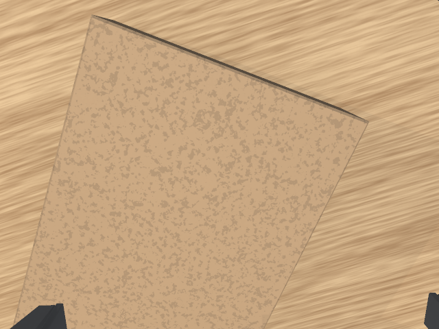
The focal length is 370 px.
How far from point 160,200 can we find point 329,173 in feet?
0.197

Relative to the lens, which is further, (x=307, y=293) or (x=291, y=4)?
(x=307, y=293)

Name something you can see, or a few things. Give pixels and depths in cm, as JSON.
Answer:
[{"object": "box", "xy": [179, 189], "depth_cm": 12.9}]

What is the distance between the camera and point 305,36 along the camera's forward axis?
0.143 metres

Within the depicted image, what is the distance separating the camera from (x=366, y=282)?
0.588 ft

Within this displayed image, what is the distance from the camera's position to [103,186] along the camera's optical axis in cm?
12.8

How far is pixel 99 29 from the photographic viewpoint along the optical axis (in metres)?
0.112

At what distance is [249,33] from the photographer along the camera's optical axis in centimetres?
14.2

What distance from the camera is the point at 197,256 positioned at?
0.138 m

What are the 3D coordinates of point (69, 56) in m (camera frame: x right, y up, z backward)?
(-0.059, 0.042, -0.142)

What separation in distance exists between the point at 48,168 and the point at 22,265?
0.168 feet

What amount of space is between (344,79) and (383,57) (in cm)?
1.7

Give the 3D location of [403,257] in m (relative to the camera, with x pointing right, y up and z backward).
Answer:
(0.087, -0.044, -0.176)

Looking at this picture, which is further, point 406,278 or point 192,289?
point 406,278

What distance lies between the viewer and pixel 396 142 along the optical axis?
0.158m

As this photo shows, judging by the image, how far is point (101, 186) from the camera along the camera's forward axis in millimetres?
128

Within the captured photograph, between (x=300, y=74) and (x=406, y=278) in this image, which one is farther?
(x=406, y=278)

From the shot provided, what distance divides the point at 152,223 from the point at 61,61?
0.240 feet
